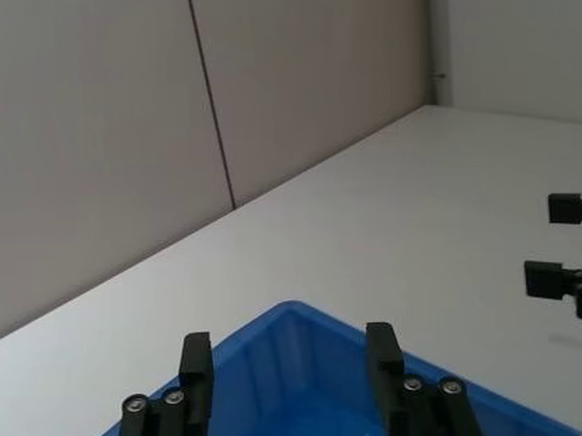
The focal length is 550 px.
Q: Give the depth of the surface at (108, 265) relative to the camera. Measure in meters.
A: Estimated at 0.57 meters.
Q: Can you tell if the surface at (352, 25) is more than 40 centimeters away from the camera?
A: Yes.
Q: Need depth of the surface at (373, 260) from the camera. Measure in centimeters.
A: 54 centimeters from the camera.
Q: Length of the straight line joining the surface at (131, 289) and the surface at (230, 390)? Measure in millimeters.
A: 231 millimeters or so.
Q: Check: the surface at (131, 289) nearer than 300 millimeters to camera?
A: No.
